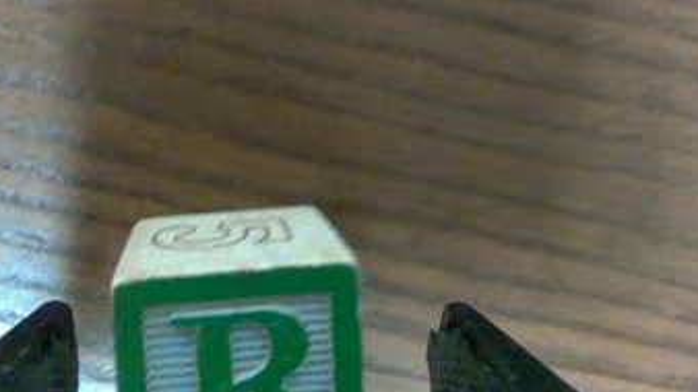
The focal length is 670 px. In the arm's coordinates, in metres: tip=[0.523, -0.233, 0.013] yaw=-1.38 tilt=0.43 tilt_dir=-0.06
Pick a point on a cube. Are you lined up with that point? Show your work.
Cube: pixel (234, 281)
Going straight down, the gripper lands at: (244, 342)
Gap right in the image ≈ -0.002 m
Gap up in the image ≈ 0.014 m
Image right, in the arm's axes = (cos(yaw), sin(yaw)) = (cos(-1.38), sin(-1.38)) = (0.190, -0.982)
Image up, in the arm's axes = (-sin(yaw), cos(yaw)) = (0.982, 0.190)
Move = gap right × image right + gap up × image up = -0.002 × (0.190, -0.982) + 0.014 × (0.982, 0.190) = (0.013, 0.005) m
Target = tip + move = (0.523, -0.233) + (0.013, 0.005) = (0.536, -0.228) m
Length of the move = √(0.013² + 0.005²) = 0.014 m
Lined up (within 0.02 m)? 0.014 < 0.02, so yes
